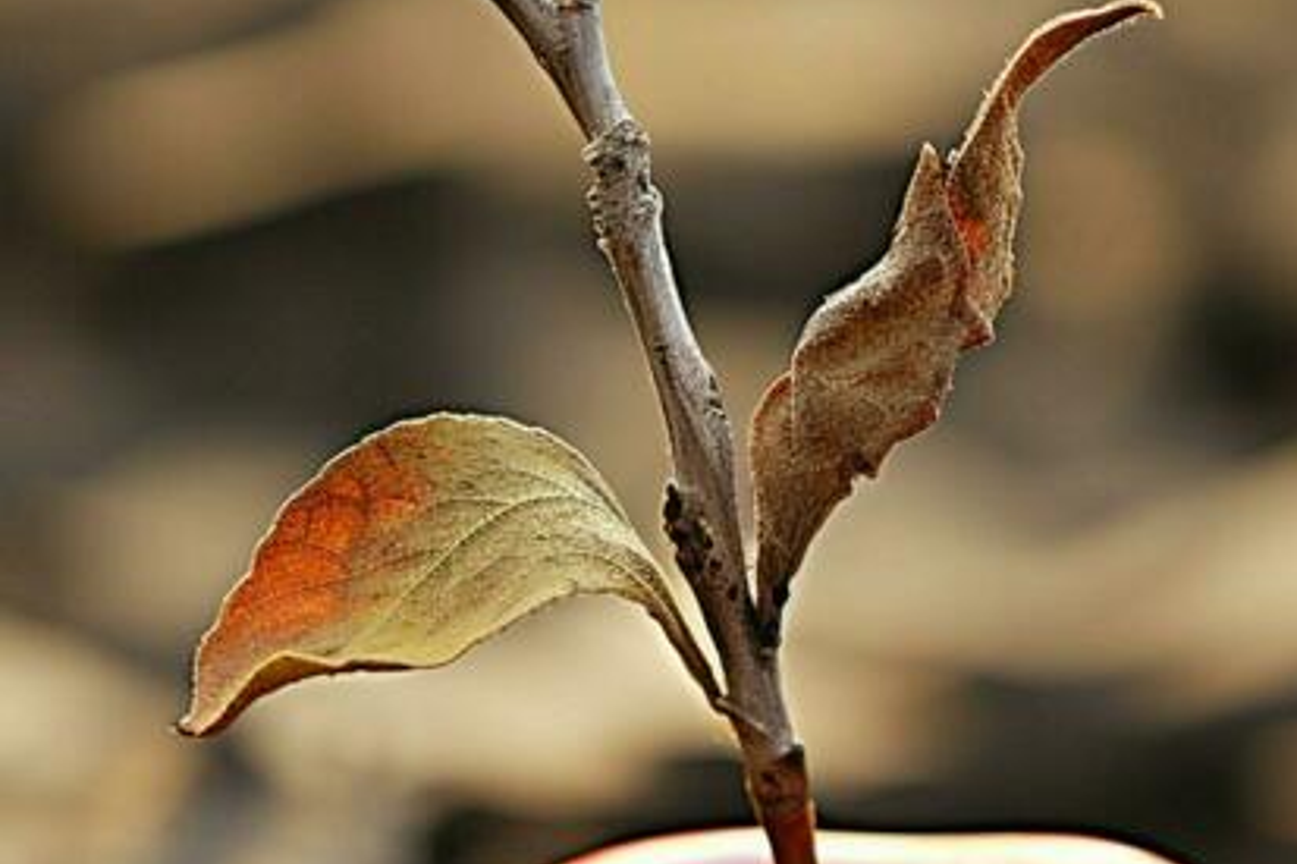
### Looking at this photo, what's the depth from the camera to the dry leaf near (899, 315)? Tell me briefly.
The camera is 13.9 inches from the dry leaf near (899, 315).

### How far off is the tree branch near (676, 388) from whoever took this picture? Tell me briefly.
Estimated at 14.4 inches.

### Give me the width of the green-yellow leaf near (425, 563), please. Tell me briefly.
Around 0.7 inches, I'd say.

